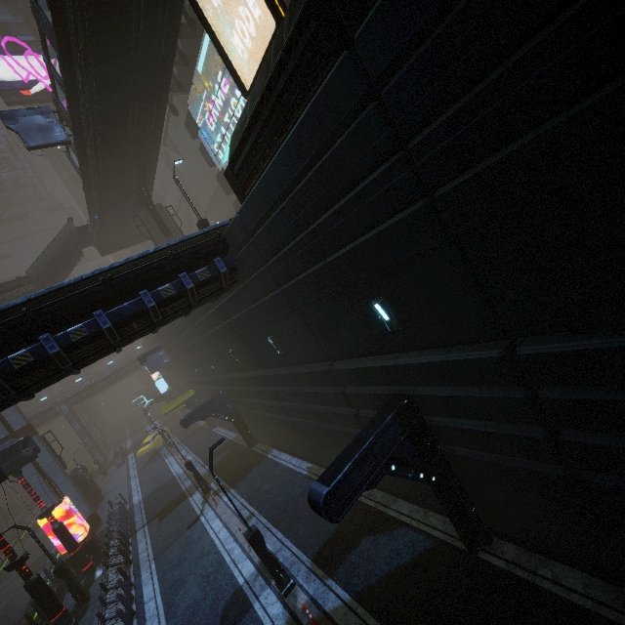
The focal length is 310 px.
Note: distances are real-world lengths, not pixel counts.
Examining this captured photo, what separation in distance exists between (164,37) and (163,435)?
35.0 meters

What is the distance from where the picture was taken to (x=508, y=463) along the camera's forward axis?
7094 millimetres

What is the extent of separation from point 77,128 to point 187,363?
64.4 feet

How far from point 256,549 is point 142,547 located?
44.3ft

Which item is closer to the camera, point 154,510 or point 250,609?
point 250,609

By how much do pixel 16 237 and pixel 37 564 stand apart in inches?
3258

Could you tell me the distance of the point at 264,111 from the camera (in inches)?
308

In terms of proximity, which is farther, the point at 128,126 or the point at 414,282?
the point at 128,126

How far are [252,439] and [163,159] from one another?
142 feet

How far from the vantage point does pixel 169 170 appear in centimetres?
4669

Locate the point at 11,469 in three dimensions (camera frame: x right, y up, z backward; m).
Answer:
(-16.96, -8.82, -17.59)

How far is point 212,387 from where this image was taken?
2673 centimetres

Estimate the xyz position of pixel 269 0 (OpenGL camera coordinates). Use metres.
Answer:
(-1.03, 7.41, -7.42)

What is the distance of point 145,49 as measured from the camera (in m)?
16.0

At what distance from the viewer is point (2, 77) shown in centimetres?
3850

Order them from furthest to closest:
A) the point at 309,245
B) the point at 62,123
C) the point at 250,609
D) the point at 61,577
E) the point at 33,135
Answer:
the point at 62,123 → the point at 33,135 → the point at 61,577 → the point at 250,609 → the point at 309,245

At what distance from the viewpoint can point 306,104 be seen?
267 inches

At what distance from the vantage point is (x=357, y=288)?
8094 millimetres

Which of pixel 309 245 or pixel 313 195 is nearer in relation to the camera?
pixel 313 195

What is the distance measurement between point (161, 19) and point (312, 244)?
1596 centimetres

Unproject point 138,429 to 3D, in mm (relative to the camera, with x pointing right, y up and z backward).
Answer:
(-34741, -23258, -62281)

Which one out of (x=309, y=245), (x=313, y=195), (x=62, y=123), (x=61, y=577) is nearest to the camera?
(x=313, y=195)

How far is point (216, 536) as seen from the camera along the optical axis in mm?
15898
